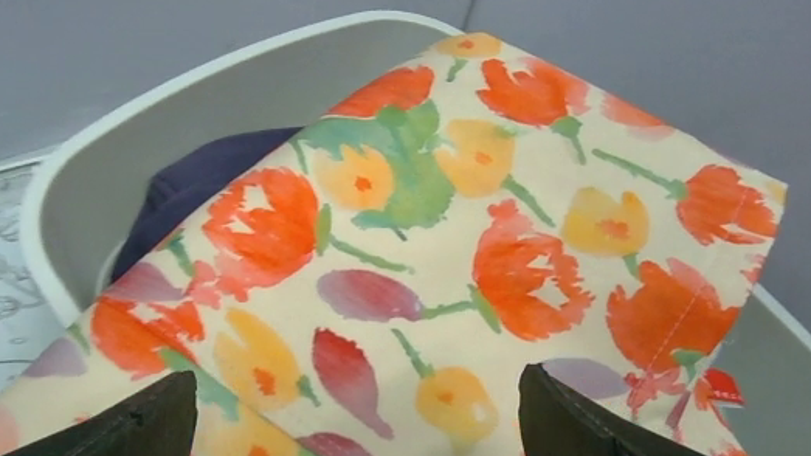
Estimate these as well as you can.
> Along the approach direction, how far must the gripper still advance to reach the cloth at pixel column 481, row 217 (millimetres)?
roughly 80 millimetres
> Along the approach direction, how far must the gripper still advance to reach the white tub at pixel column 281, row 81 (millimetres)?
roughly 225 millimetres
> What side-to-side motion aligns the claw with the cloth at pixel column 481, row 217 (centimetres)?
4.2 centimetres right
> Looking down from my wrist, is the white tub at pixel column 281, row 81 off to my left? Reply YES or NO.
YES
